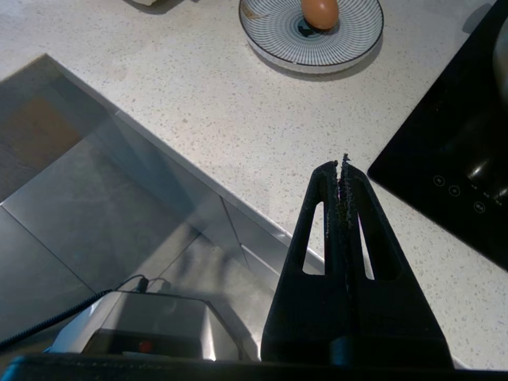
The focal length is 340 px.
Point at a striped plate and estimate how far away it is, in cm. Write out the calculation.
Pixel: (304, 49)
Edge pixels: (247, 36), (380, 36)
Span in pixels = 380 - 247 = 133 px
Real span ≈ 16.2 cm
Distance = focal length · real span / span in pixels = 340 · 16.2 / 133 = 41.4 cm
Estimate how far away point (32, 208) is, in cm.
120.3
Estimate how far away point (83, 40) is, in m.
0.416
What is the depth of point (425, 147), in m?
0.379
